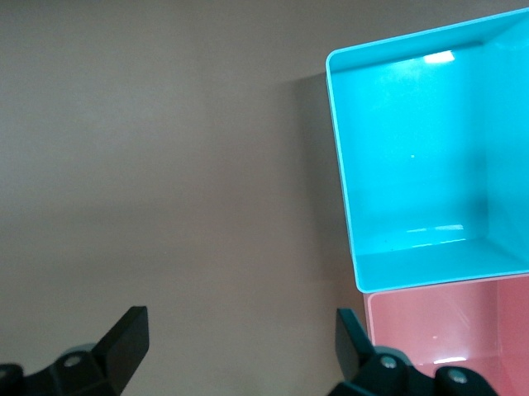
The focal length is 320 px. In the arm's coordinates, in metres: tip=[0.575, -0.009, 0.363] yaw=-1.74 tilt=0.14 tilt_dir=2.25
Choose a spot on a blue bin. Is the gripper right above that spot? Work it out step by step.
Blue bin: at (431, 103)
Where the gripper would land: (278, 186)
Gap right in the picture ≈ 0.226 m
Gap up in the picture ≈ 0.128 m
Picture right, in the arm's axes = (cos(yaw), sin(yaw)) = (cos(-1.74), sin(-1.74)) = (-0.168, -0.986)
Picture up, in the arm's axes = (-sin(yaw), cos(yaw)) = (0.986, -0.168)
Move = gap right × picture right + gap up × picture up = 0.226 × (-0.168, -0.986) + 0.128 × (0.986, -0.168) = (0.088, -0.244) m
Target = tip + move = (0.575, -0.009) + (0.088, -0.244) = (0.663, -0.253) m
Length of the move = √(0.088² + (-0.244)²) = 0.259 m
Lined up (within 0.02 m)? 0.259 ≥ 0.02, so no
